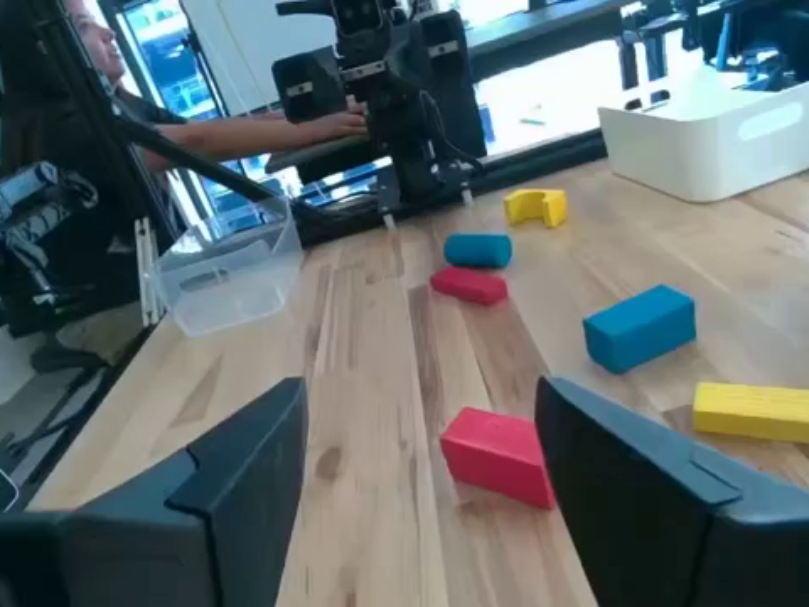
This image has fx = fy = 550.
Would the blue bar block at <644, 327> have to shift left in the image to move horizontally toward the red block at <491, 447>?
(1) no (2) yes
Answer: 2
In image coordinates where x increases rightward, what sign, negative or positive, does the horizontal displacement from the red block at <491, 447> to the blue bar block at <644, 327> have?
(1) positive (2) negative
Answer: 1
